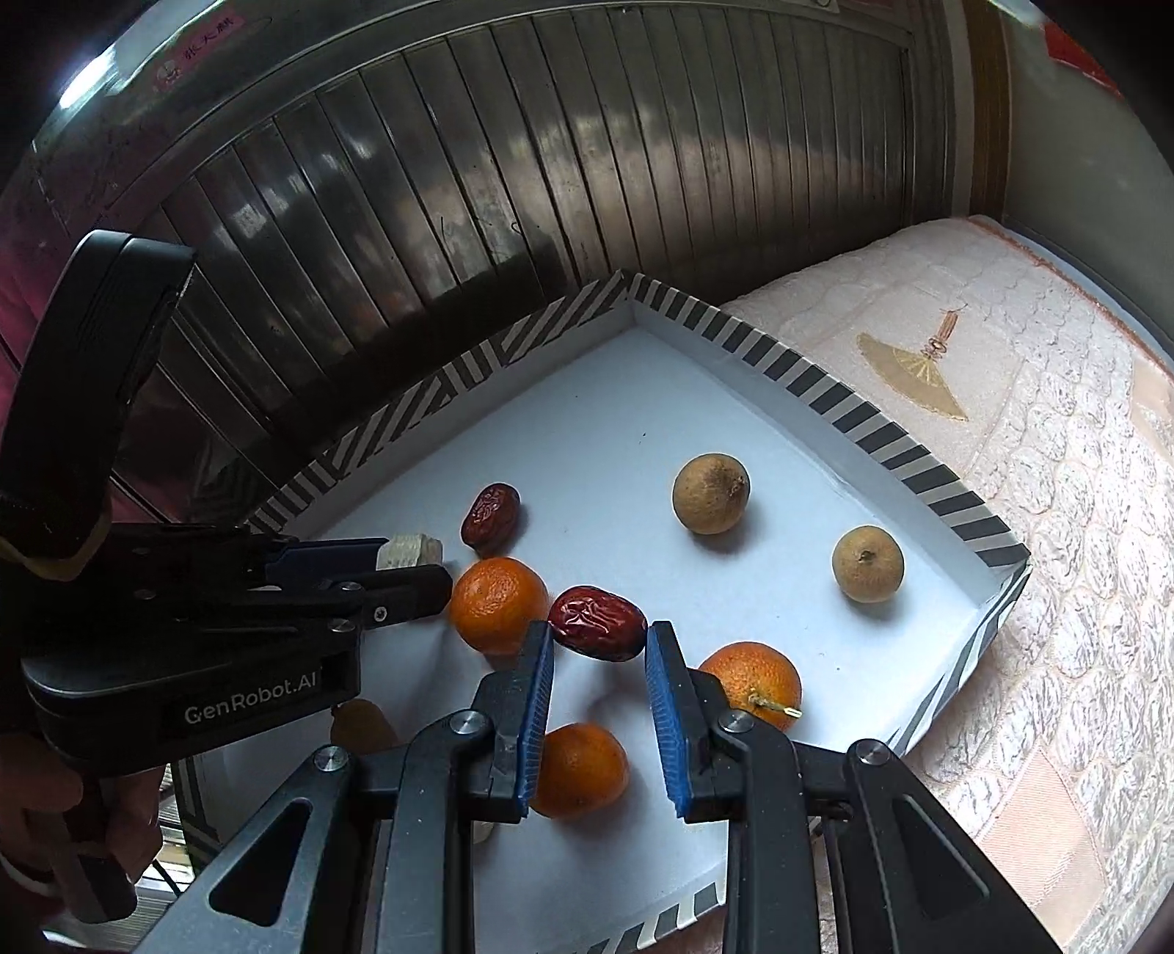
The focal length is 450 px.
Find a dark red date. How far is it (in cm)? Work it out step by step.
Pixel: (593, 621)
Endpoints: (586, 655), (611, 593)
Size in the image = √((611 - 586)² + (655 - 593)²) = 67 px
True size ≈ 1.9 cm
Depth = focal length × true size / size in the image = 450 × 1.9 / 67 = 12.8 cm
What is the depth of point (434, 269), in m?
0.199
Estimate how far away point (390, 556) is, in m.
0.155
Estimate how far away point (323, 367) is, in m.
0.201
